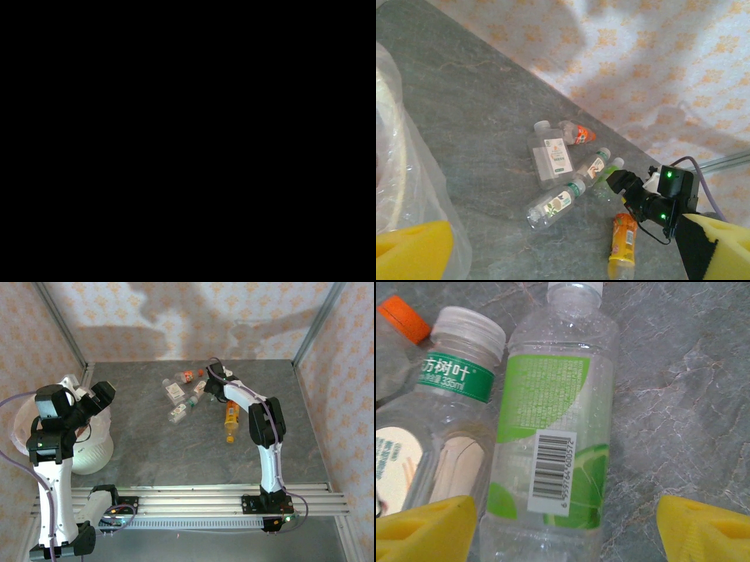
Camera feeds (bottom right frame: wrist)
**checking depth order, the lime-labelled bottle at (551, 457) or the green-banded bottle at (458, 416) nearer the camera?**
Should be the lime-labelled bottle.

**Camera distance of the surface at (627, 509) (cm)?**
About 14.1 cm from the camera.

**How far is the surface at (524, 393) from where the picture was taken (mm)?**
Roughly 103 mm from the viewpoint.

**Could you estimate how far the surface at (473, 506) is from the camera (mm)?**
Approximately 93 mm.

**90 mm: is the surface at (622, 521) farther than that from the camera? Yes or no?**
yes

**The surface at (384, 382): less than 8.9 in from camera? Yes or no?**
yes

